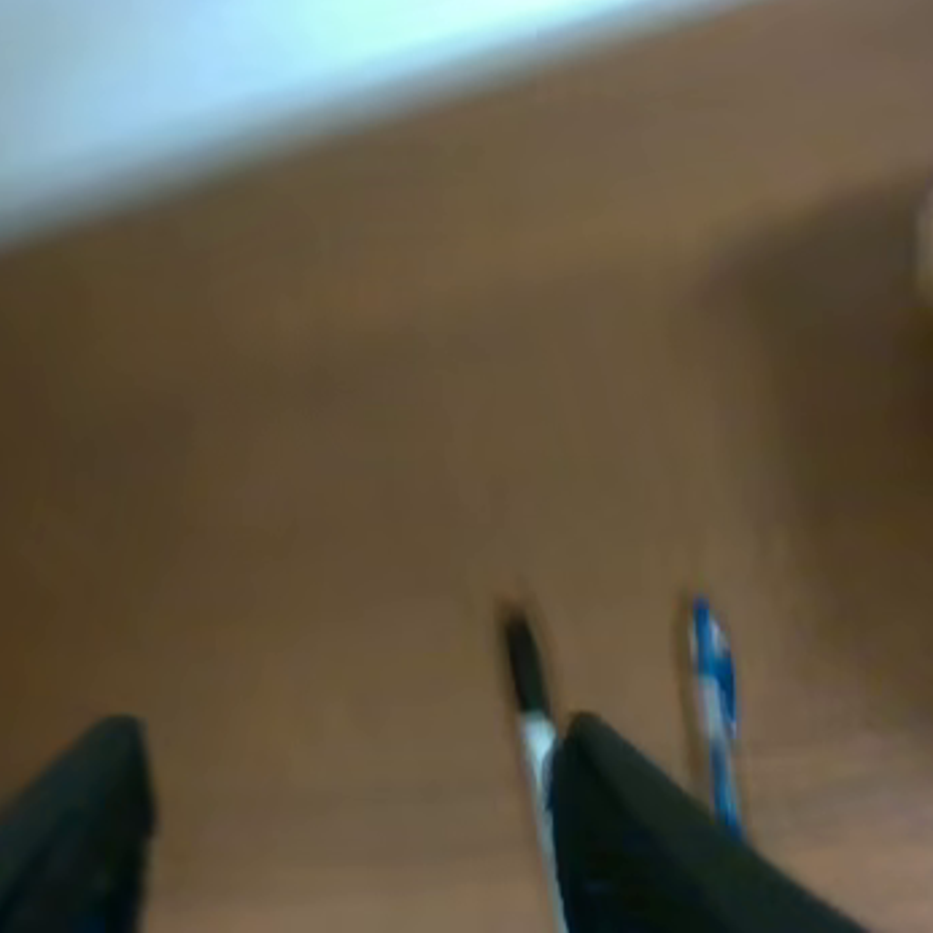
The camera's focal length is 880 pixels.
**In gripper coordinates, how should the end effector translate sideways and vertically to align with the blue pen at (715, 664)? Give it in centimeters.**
The gripper should go 14.9cm right and 17.2cm down.

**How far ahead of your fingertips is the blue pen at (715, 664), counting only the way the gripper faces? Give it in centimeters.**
Estimated 22.2cm.

